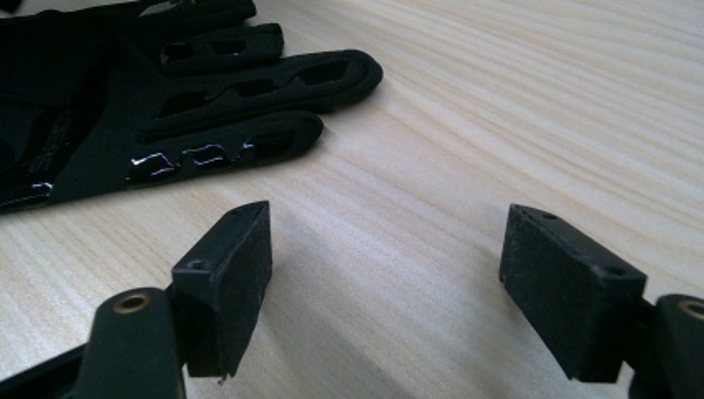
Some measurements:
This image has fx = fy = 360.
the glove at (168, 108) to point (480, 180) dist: 111 millimeters.
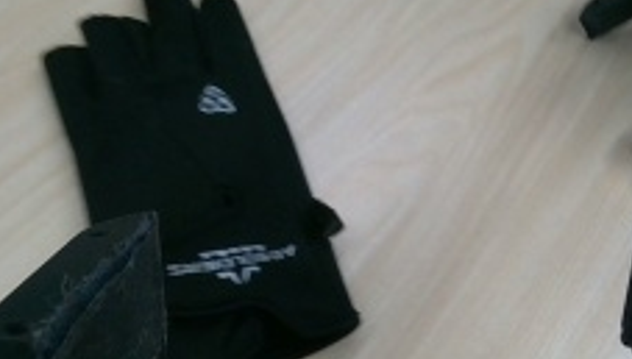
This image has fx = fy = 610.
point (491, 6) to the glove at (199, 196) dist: 204 millimeters.
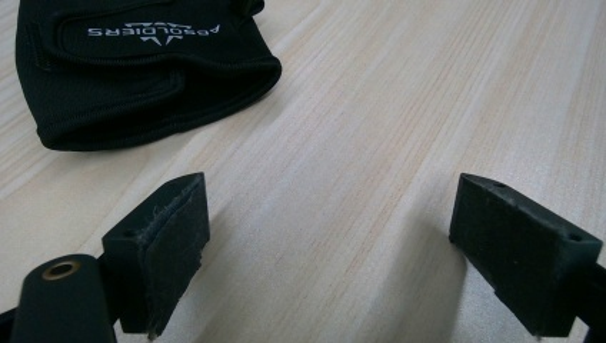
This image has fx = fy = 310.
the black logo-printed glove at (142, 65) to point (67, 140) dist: 36 millimeters.
